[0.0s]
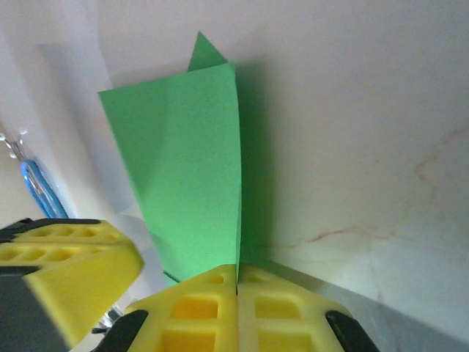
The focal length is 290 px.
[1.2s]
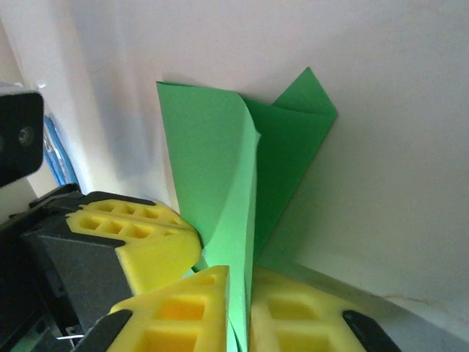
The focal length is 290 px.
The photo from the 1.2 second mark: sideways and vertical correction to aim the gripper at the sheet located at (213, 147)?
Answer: 0.009 m to the left, 0.033 m up
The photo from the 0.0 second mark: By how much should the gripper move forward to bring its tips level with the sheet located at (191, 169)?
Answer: ~0.020 m
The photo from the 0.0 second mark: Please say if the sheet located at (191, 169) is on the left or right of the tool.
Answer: Left
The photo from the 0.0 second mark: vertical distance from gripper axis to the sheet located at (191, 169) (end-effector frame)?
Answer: 0.030 m up
